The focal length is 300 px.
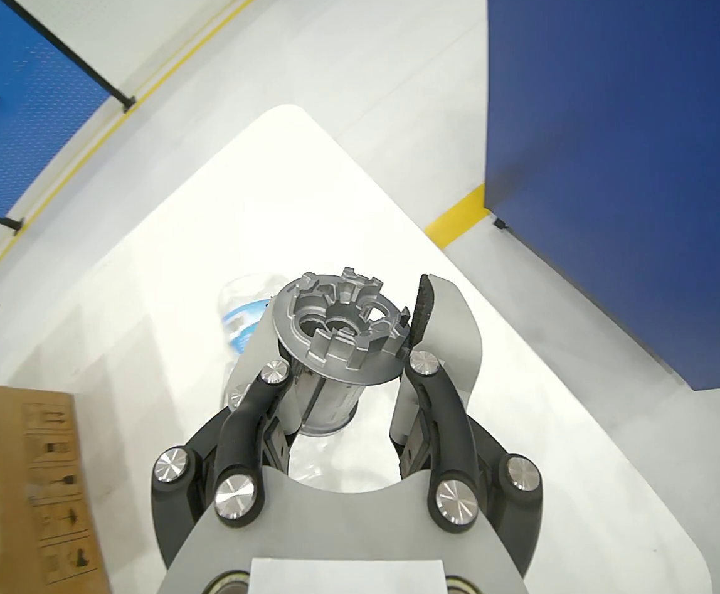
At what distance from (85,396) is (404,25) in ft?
6.015

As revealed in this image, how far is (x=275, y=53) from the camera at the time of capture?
1.656 m

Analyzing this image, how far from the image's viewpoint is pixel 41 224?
6.709 feet

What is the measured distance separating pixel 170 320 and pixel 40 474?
19.2cm

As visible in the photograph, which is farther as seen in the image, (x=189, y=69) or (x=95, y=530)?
(x=189, y=69)

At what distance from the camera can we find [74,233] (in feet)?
5.898

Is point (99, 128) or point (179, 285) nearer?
point (179, 285)

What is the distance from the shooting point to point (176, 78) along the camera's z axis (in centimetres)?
198.3

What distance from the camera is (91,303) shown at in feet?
1.302

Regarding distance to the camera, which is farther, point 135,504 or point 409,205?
point 409,205

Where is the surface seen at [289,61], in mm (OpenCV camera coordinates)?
(-400, -1293, 1580)

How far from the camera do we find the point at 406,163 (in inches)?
42.97

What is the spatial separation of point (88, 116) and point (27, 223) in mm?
971

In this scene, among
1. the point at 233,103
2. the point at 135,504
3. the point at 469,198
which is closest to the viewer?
the point at 135,504

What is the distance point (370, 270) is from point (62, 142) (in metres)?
3.080

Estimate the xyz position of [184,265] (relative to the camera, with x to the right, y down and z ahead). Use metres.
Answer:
(-0.214, -0.037, 0.355)

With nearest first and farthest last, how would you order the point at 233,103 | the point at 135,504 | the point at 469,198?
the point at 135,504
the point at 469,198
the point at 233,103

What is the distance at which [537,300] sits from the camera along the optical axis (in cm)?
79.0

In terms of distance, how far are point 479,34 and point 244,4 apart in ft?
6.167

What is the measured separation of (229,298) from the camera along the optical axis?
0.230 meters

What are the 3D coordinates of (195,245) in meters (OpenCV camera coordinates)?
(-0.204, -0.062, 0.361)

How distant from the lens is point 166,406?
0.982ft

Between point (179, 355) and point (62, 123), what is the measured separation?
2900mm
